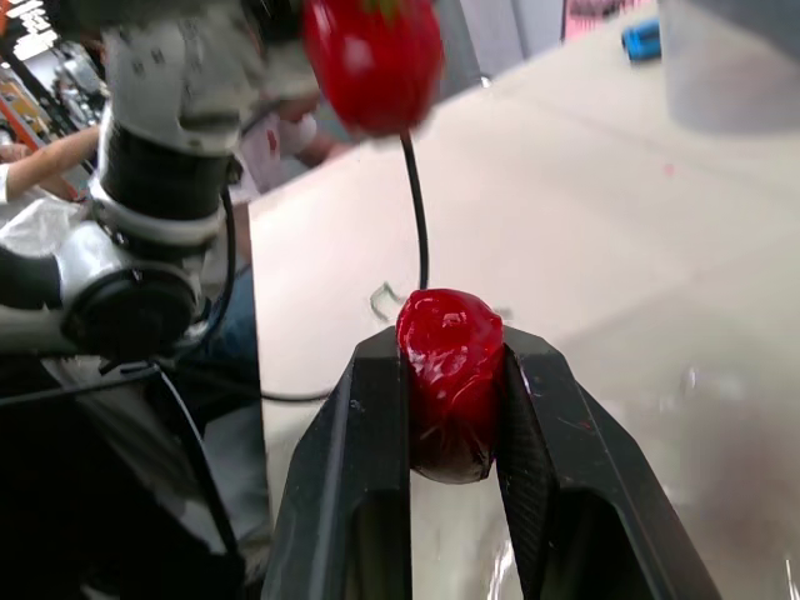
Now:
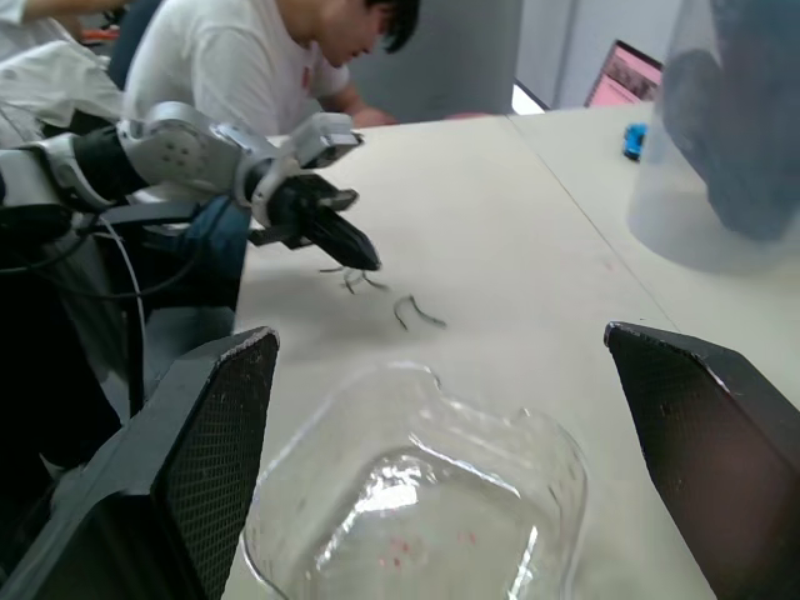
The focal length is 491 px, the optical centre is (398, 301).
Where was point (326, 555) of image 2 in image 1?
out of view
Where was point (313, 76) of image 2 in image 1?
[278, 138]
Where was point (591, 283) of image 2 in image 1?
[665, 197]
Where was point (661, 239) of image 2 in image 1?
[726, 116]
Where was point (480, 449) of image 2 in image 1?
hidden
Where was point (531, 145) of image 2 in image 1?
[523, 97]
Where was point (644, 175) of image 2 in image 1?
[671, 57]
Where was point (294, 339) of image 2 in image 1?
hidden
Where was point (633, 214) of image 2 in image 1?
[675, 108]
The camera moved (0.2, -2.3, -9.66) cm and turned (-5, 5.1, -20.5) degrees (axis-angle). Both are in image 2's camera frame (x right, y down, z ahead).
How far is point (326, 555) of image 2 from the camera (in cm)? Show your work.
Match in image 1: out of view, so can't triangulate
Depth ≈ 30.2 cm
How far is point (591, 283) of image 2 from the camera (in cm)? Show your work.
Match in image 1: (665, 197)
Lens distortion: small
Corrected for the turn = (665, 197) rotated by (5, -5.1, 20.5) degrees = (641, 248)
Shift in x = 641 - 591 = 50 px
Pixels from centre = 641 - 398 = 243 px
Depth = (focal length * move right - pixels from centre * move ahead) / shift = (491 * 0.2 - 243 * (-9.66)) / 50 = (98.2 - (-2347.38)) / 50 = 2445.58 / 50 = 48.9 cm
